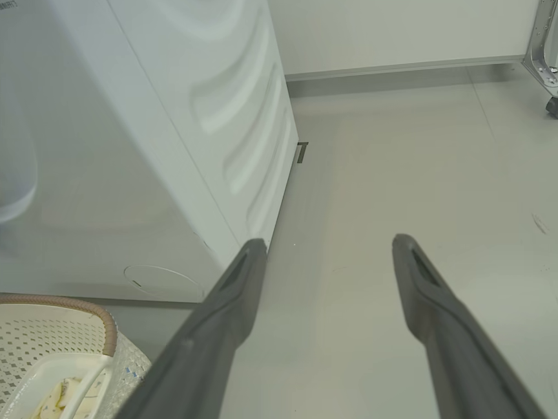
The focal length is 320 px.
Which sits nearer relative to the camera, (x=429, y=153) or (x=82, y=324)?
(x=82, y=324)

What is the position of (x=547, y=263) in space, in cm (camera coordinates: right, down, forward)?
(42.6, 8.7, 43.9)

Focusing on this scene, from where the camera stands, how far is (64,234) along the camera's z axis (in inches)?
16.73

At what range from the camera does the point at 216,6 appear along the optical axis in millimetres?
391

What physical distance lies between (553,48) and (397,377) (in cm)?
91.6

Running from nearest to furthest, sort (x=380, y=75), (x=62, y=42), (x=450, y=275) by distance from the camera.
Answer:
(x=62, y=42) → (x=450, y=275) → (x=380, y=75)

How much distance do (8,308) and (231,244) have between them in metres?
0.32

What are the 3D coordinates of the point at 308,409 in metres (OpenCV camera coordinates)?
(0.038, 0.255, 0.404)

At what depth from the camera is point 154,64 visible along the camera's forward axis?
0.30 meters

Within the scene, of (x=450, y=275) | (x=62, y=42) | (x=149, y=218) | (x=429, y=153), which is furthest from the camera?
(x=429, y=153)

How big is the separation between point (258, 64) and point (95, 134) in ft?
1.04

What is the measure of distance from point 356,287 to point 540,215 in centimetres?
35.8

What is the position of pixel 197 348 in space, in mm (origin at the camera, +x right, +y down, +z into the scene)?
(-17, 30, 72)

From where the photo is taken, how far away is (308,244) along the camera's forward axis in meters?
0.58

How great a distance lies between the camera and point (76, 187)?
34.6 cm

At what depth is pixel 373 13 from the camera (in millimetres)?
725

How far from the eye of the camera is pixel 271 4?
2.462ft

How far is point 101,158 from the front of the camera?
0.996ft

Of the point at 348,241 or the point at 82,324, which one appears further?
the point at 348,241

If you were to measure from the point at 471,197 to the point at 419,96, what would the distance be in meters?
0.40

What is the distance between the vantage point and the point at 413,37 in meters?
0.74

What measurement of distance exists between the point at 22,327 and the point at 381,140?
2.422 feet

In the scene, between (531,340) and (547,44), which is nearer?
(531,340)
